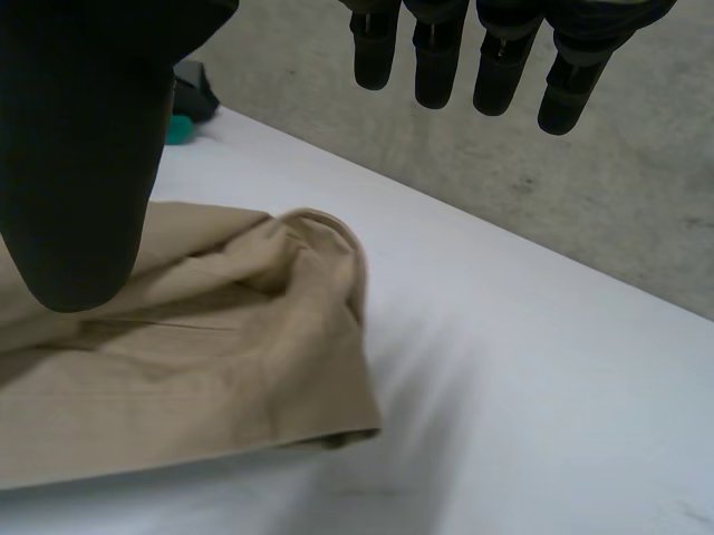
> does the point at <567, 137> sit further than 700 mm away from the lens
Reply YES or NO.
NO
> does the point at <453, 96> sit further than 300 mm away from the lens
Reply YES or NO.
YES
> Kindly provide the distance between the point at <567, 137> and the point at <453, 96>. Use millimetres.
That's roughly 157 mm.
